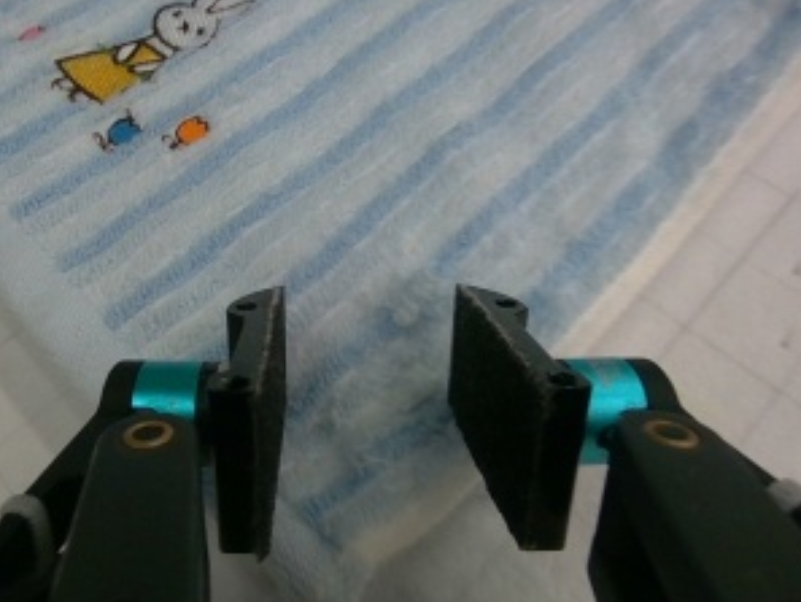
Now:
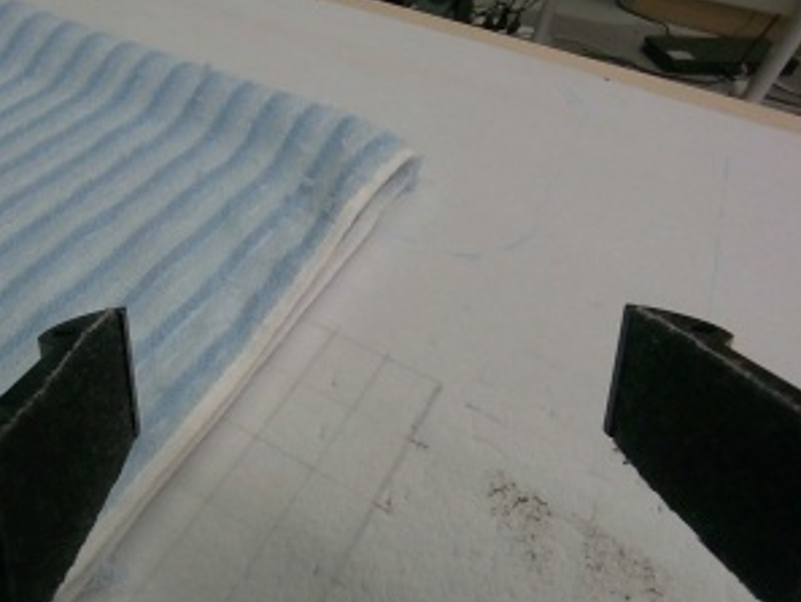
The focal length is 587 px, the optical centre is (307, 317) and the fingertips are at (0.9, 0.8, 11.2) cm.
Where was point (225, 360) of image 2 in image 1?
[656, 211]
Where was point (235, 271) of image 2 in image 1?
[651, 84]
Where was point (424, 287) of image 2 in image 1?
out of view
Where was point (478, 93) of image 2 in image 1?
out of view
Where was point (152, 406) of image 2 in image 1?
[555, 261]
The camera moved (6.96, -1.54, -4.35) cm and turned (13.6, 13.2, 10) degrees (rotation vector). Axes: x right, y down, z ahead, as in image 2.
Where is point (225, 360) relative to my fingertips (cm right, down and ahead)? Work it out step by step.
In image 1: (656, 211)
Lens distortion: small
Without the rotation = (656, 211) rotated by (-13.6, -13.2, -10) degrees = (478, 314)
Shift in x = 478 - 225 = 253 px
Pixels from centre = 478 - 307 = 171 px
Depth = (focal length * move right - pixels from centre * move ahead) / shift = (587 * 6.96 - 171 * (-4.35)) / 253 = (4085.52 - (-743.85)) / 253 = 4829.37 / 253 = 19.1 cm
Right of the camera = (x - centre x) * depth / focal length = (225 - 307) * 19.1 / 587 = -2.7 cm
Down from the camera = (y - centre y) * depth / focal length = (360 - 317) * 19.1 / 587 = 1.4 cm
From the fingertips = (right, down, depth) - fingertips = (-2.7, 1.4, 19.1) - (0.9, 0.8, 11.2) = (-3.6, 0.6, 7.9) cm
Would the fingertips close on that exact spot? no
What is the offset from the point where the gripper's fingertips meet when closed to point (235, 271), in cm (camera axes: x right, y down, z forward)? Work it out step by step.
In image 1: (651, 84)
Lens distortion: small
Without the rotation = (651, 84) rotated by (-13.6, -13.2, -10) degrees = (446, 211)
Shift in x = 446 - 235 = 211 px
Pixels from centre = 446 - 307 = 139 px
Depth = (focal length * move right - pixels from centre * move ahead) / shift = (587 * 6.96 - 139 * (-4.35)) / 211 = (4085.52 - (-604.65)) / 211 = 4690.17 / 211 = 22.2 cm
Right of the camera = (x - centre x) * depth / focal length = (235 - 307) * 22.2 / 587 = -2.7 cm
Down from the camera = (y - centre y) * depth / focal length = (271 - 317) * 22.2 / 587 = -1.7 cm
From the fingertips = (right, down, depth) - fingertips = (-2.7, -1.7, 22.2) - (0.9, 0.8, 11.2) = (-3.6, -2.5, 11.0) cm
Would the fingertips close on that exact spot? no
